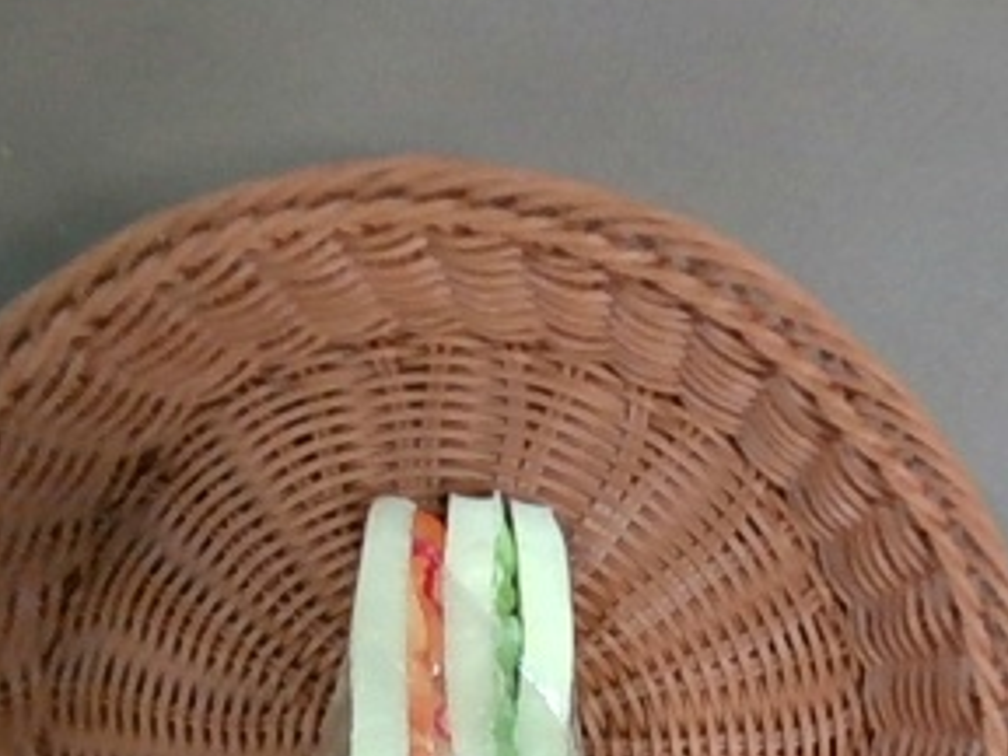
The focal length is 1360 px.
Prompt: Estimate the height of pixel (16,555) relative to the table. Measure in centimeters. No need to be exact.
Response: 3 cm.

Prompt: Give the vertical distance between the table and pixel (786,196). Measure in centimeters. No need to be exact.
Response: 0 cm.

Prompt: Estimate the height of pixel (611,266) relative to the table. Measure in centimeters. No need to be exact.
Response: 6 cm.

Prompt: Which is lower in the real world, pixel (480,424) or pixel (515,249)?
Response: Pixel (480,424).

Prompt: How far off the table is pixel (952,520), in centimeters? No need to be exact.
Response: 6 cm.

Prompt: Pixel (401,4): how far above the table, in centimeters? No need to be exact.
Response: 0 cm.

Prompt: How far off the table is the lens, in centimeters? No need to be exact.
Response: 36 cm.

